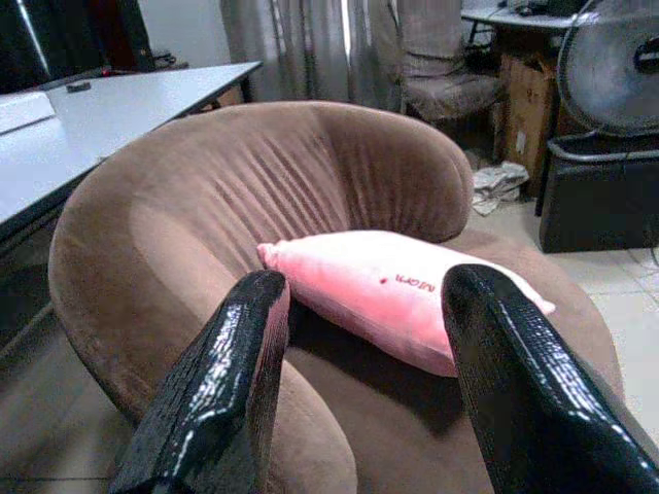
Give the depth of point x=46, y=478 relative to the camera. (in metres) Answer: 0.940 metres
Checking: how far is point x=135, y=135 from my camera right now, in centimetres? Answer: 73.7 centimetres
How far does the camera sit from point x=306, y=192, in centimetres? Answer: 79.9 centimetres
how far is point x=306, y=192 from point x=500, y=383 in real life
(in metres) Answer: 0.741 metres
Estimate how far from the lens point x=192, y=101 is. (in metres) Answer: 0.931 metres
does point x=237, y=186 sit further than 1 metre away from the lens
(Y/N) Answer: N
